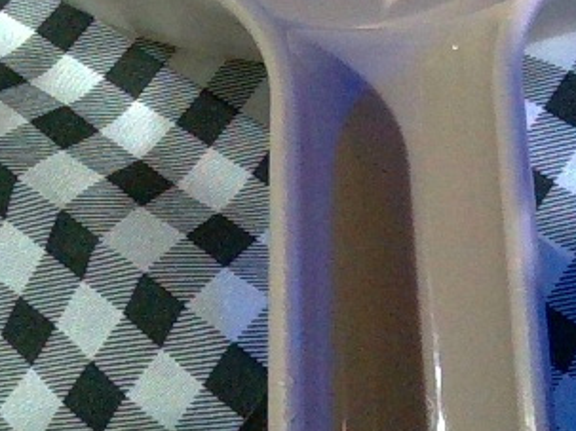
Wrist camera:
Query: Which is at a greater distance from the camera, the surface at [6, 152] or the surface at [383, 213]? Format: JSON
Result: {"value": "surface at [6, 152]"}
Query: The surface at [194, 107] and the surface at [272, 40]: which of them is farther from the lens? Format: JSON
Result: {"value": "surface at [194, 107]"}
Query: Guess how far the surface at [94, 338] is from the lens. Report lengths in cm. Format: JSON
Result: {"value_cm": 13.7}
